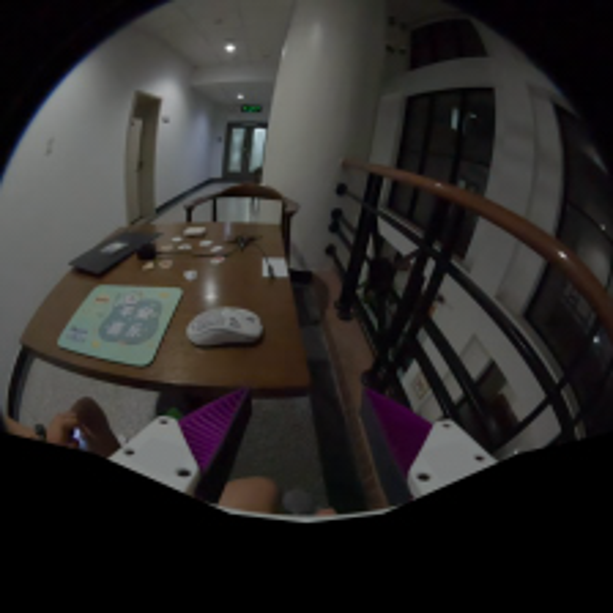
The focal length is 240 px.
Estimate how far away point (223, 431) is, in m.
0.093
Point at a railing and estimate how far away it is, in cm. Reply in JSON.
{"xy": [411, 275], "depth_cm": 77.5}
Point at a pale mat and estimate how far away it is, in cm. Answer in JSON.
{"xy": [119, 324], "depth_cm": 33.9}
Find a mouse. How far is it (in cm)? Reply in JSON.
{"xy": [225, 327], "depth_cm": 34.7}
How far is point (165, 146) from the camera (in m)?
2.886
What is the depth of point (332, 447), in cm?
97.0
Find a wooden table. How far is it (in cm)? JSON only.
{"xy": [165, 357], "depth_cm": 31.4}
